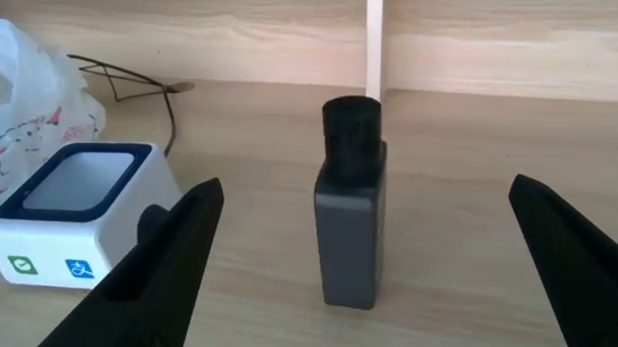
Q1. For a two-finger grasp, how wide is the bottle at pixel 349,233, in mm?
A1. 38 millimetres

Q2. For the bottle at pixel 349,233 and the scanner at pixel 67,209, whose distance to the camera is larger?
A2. the scanner

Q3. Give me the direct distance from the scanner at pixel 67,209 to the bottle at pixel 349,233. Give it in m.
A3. 0.21 metres

